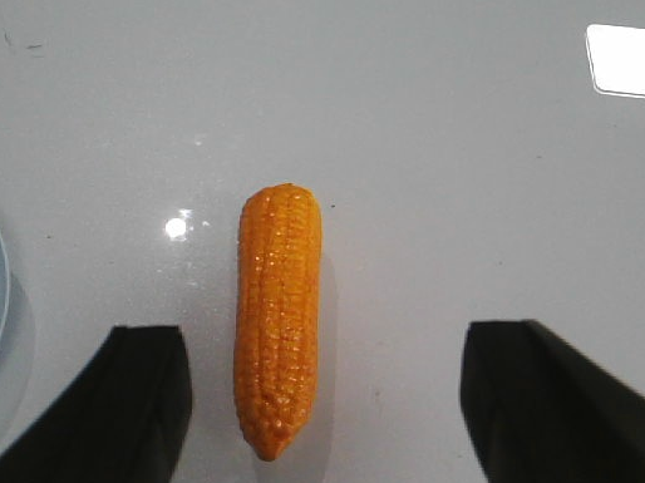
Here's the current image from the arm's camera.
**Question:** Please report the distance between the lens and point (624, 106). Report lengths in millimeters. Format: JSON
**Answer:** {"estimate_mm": 414}

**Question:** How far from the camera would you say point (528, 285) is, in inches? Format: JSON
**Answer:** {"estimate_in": 14}

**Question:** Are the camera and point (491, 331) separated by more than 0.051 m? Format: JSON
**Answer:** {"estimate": true}

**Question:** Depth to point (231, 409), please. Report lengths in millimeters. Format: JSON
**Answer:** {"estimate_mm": 306}

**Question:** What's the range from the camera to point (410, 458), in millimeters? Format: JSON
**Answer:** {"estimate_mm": 298}

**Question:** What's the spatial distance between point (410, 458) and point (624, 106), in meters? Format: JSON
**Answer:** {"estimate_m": 0.28}

